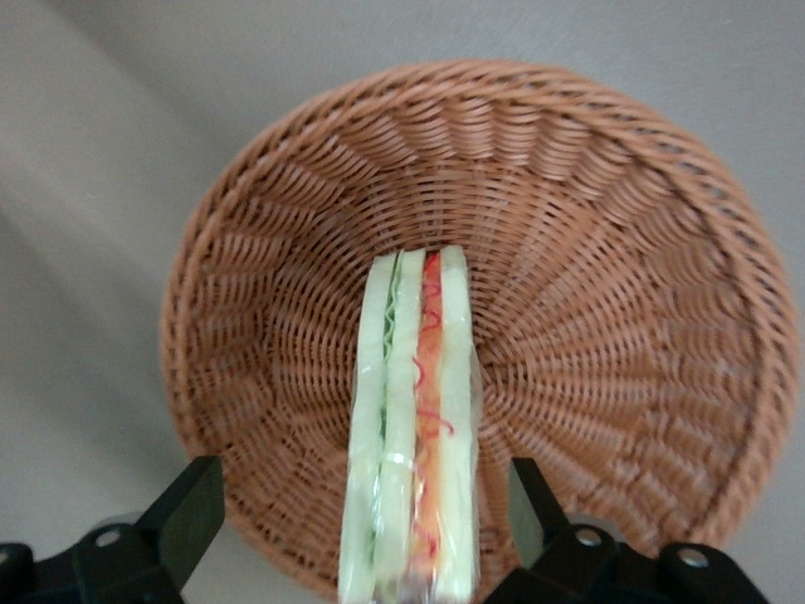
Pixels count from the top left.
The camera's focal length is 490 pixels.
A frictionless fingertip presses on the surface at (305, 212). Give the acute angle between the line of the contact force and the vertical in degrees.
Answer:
59
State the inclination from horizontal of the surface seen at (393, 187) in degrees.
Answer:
9
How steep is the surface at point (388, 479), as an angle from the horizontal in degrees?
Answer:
46
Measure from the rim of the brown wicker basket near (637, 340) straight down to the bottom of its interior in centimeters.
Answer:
4.4
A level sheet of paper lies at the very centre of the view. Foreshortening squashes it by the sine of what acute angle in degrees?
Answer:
72
